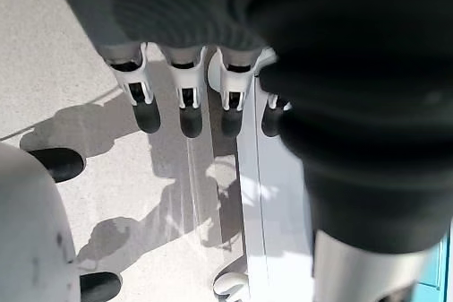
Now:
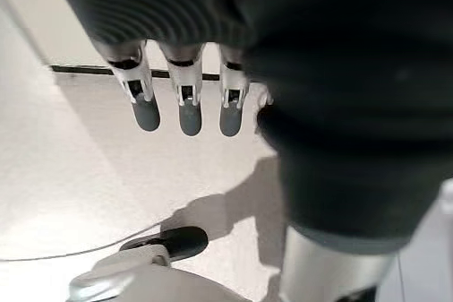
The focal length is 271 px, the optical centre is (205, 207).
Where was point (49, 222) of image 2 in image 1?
out of view
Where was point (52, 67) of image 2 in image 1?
out of view
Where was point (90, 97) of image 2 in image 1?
out of view
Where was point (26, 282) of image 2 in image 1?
out of view
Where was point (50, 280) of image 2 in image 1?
out of view
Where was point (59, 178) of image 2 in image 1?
out of view
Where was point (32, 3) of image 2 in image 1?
out of view
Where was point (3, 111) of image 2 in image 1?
out of view
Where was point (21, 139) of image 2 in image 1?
out of view
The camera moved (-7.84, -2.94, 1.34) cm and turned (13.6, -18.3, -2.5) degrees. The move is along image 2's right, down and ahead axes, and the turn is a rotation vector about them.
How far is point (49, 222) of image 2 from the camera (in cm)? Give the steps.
Same point in image 1: out of view, so can't triangulate
Estimated depth: about 59.1 cm
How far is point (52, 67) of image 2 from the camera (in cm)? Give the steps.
Same point in image 1: out of view, so can't triangulate
Estimated depth: about 59.8 cm
